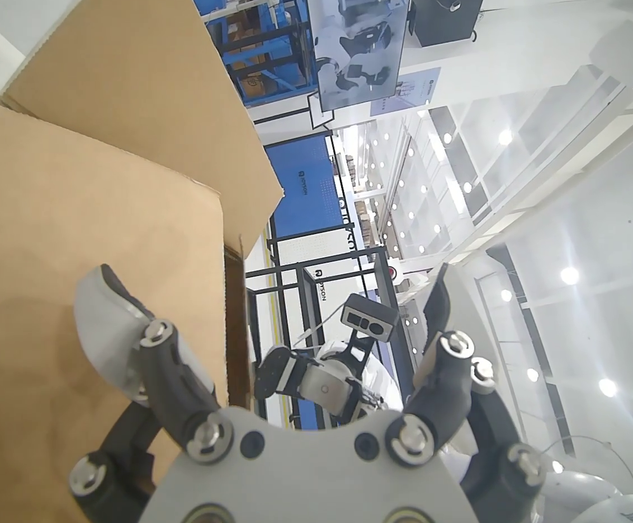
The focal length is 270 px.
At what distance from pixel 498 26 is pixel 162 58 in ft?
14.552

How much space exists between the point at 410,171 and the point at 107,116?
6.246 meters

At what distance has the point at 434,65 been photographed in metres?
3.029

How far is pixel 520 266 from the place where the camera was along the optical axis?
4.676 m

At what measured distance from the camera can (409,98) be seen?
11.124 feet

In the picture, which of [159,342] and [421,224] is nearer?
[159,342]

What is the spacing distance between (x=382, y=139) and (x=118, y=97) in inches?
231.44

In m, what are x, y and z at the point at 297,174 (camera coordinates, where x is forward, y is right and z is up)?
(3.616, -0.263, 1.174)

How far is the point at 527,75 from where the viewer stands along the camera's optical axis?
3.276 meters

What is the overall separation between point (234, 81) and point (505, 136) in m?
4.520

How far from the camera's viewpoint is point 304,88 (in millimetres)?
2854

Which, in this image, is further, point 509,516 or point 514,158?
point 514,158

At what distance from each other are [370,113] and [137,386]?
3992 millimetres

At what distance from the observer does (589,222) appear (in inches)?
144.98

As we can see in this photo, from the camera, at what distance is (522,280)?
461.4 centimetres

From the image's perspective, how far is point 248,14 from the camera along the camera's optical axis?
2.644 m

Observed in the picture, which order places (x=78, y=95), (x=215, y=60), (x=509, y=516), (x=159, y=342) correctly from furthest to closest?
1. (x=215, y=60)
2. (x=78, y=95)
3. (x=159, y=342)
4. (x=509, y=516)

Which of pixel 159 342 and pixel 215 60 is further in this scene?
pixel 215 60

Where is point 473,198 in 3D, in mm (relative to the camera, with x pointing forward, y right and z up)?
(5056, 3002, 1198)

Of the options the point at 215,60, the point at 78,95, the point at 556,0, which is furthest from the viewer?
the point at 556,0

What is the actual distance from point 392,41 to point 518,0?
7.512 ft

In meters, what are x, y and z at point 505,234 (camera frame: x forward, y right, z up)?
(4.969, 3.544, 0.508)

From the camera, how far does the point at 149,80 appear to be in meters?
0.157
